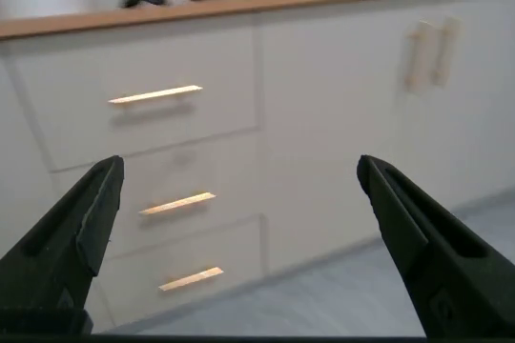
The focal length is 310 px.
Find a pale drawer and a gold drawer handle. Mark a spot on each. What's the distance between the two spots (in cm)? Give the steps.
Pale drawer: at (84, 68), depth ≈ 45.6 cm
Gold drawer handle: at (177, 90), depth ≈ 52.0 cm
Offset in the image plane ≈ 13.0 cm
Depth offset = 52.0 − 45.6 = 6.4 cm
Total distance = √(offset in the image plane² + depth offset²) = √(13.0² + 6.4²) = 14.5 cm
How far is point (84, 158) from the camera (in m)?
0.521
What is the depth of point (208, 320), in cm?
81.3
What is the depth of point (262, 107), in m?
0.598
